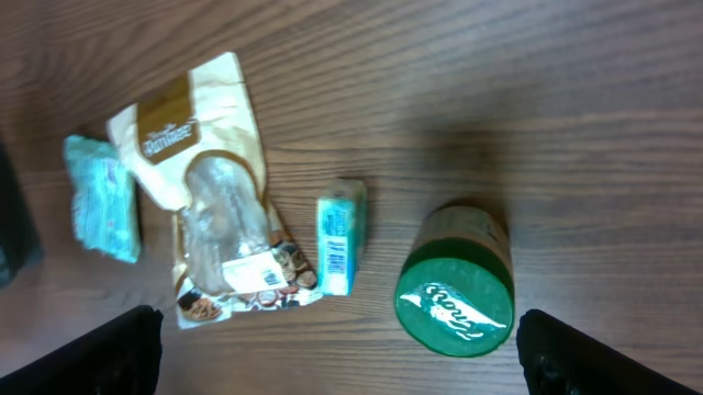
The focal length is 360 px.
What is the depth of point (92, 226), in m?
0.381
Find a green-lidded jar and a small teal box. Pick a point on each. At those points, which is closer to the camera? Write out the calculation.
Green-lidded jar: pixel (455, 291), depth: about 18.6 cm
Small teal box: pixel (343, 199), depth: about 24.1 cm
Comparison: 18.6 < 24.1
Answer: green-lidded jar
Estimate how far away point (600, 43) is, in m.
0.201
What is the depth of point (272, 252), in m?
0.303
